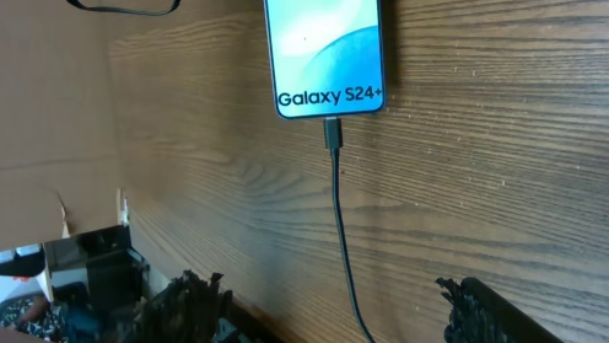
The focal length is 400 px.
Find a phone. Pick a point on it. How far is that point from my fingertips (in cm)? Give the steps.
Where the fingertips would meet: at (336, 297), depth ≈ 9.5 cm
Phone: at (323, 16), depth ≈ 25.8 cm
Ahead = object depth - fingertip depth = 25.8 - 9.5 = 16.3 cm
Right of the fingertips ≈ -0.9 cm
Down from the fingertips ≈ -12.2 cm
Straight-line distance = √(ahead² + right² + down²) = √(16.3² + (-0.9)² + (-12.2)²) = 20.4 cm
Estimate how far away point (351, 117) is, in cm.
32.8
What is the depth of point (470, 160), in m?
0.26
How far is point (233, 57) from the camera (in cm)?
44.3
